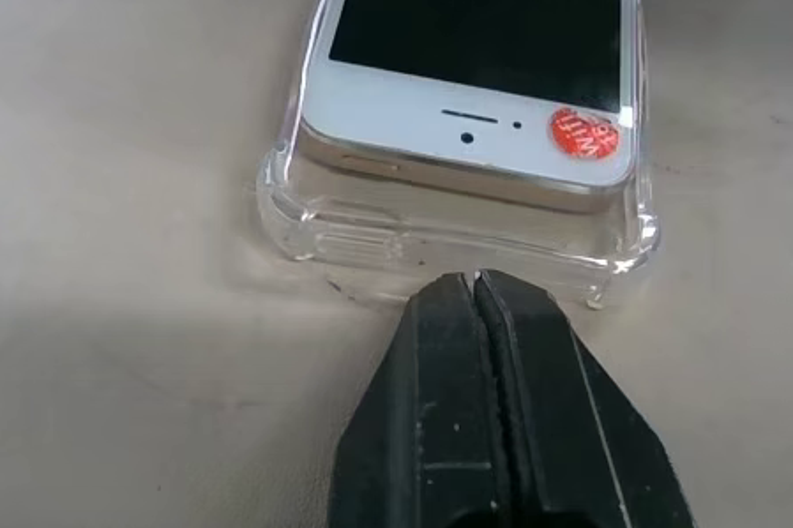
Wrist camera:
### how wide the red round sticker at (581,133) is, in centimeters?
1.1 centimeters.

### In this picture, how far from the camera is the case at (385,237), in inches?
4.2 inches.

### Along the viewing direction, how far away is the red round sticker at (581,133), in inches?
4.2 inches.

